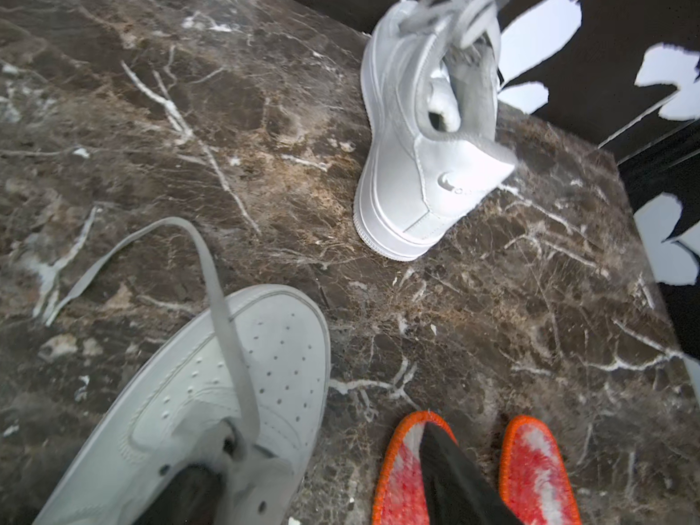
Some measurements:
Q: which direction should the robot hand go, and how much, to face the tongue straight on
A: 8.4 centimeters right, then 9.2 centimeters up
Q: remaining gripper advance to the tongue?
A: about 18.8 centimeters
